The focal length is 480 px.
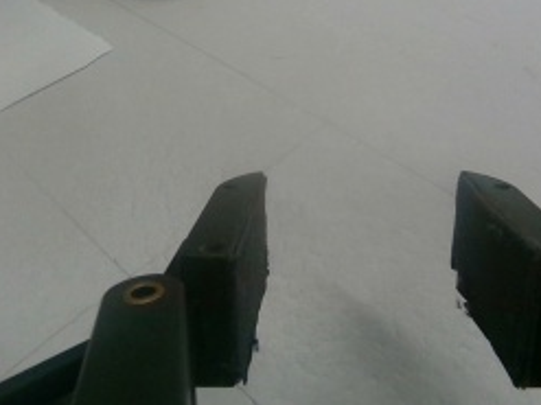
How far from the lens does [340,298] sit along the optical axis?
0.14 m

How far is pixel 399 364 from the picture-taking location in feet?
0.41

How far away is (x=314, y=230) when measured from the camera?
6.04 inches

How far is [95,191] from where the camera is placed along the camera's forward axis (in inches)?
6.74

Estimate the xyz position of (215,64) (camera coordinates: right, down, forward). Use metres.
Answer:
(-0.024, -0.062, 0.215)

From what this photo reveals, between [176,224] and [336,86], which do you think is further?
[336,86]

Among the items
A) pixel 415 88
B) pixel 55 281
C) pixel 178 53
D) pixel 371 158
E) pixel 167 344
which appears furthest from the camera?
pixel 178 53

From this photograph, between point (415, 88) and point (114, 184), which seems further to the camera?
point (415, 88)

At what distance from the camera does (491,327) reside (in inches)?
3.24

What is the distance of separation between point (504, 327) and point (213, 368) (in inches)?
1.91

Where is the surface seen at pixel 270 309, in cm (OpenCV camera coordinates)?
(0.0, 3.0, 13.8)

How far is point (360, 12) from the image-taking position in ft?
0.77

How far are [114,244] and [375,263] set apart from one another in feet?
0.27

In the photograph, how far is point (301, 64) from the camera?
21.1 centimetres

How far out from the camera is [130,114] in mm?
197

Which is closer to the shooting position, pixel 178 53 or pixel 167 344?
pixel 167 344

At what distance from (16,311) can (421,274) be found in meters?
0.12

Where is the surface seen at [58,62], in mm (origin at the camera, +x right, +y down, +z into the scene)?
(-95, -64, 223)

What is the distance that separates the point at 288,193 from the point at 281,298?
4.0 centimetres

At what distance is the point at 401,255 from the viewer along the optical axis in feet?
0.47

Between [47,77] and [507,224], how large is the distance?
20.4 cm

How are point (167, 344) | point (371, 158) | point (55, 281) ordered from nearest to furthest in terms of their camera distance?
point (167, 344), point (55, 281), point (371, 158)

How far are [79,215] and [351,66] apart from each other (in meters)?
0.12
